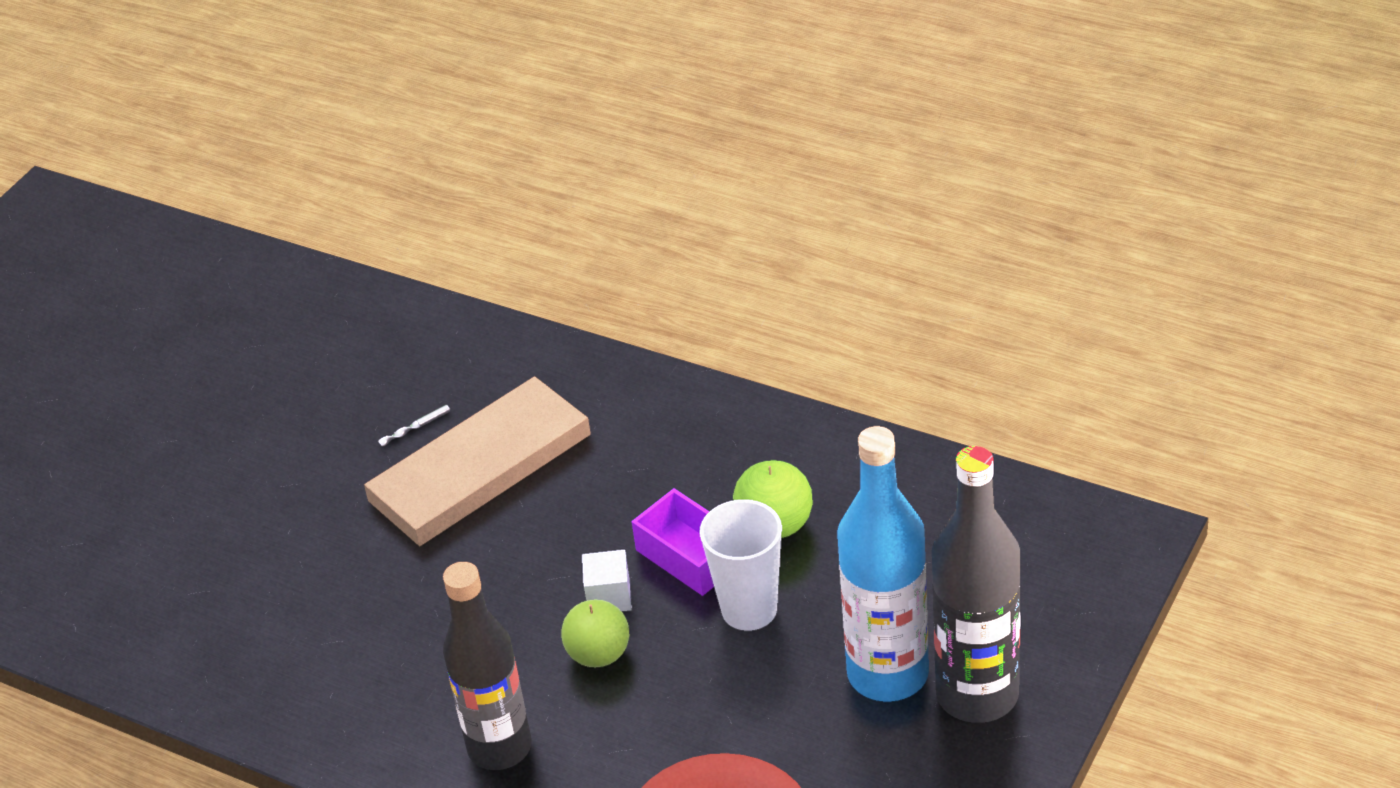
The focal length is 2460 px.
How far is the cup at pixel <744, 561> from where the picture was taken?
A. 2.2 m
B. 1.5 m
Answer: A
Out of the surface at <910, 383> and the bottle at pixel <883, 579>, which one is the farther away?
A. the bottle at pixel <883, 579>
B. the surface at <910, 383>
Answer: B
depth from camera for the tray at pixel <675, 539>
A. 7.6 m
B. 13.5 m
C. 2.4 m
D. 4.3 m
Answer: C
